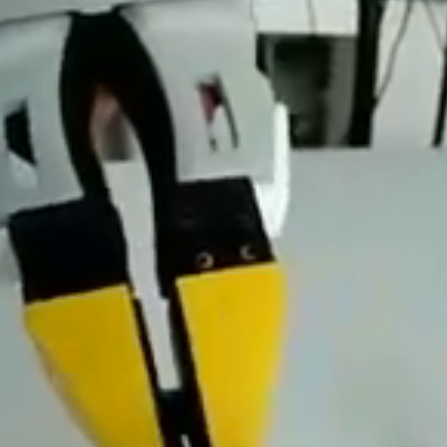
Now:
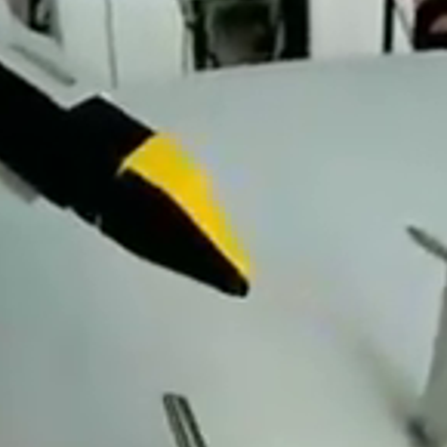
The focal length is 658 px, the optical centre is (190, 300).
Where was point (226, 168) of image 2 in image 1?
[307, 266]
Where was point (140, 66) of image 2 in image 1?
hidden
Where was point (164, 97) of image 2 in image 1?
hidden
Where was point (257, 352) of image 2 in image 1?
out of view
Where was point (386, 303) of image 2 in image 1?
[434, 417]
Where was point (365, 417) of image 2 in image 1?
out of view
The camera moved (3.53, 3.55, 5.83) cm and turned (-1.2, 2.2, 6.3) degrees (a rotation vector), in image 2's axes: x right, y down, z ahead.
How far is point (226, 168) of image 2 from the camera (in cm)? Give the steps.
Same point in image 1: (307, 266)
Lens distortion: small
With the camera's turn undone = (307, 266) rotated by (1.2, -2.2, -6.3) degrees = (276, 241)
Parallax in y = 241 − 168 = 73 px
Pixels from centre = 241 − 300 = -59 px
Depth = (focal length × move down − pixels from centre × move ahead) ÷ parallax = (658 × 3.55 − (-59) × 5.83) ÷ 73 = (2335.9 − (-343.97)) ÷ 73 = 2679.87 ÷ 73 = 36.7 cm
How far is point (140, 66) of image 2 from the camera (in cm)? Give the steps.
Same point in image 1: hidden, so can't triangulate
Depth by eye ≈ 195.0 cm
